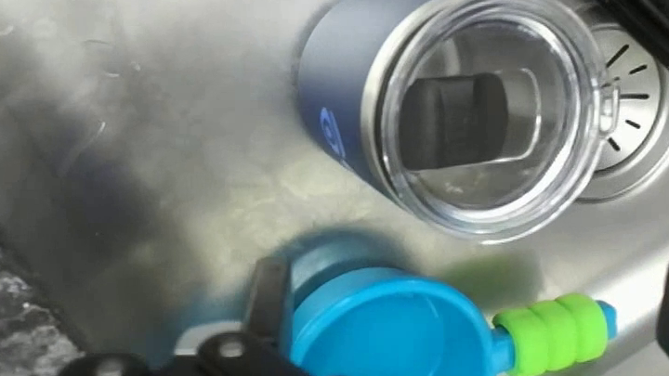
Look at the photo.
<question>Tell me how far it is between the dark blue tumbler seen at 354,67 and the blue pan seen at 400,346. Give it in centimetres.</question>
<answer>approximately 18.3 cm</answer>
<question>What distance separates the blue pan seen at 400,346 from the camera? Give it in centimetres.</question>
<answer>approximately 38.0 cm</answer>
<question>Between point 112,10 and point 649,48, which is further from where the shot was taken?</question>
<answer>point 649,48</answer>
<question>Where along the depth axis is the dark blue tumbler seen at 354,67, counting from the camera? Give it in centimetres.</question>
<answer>approximately 26.1 cm</answer>
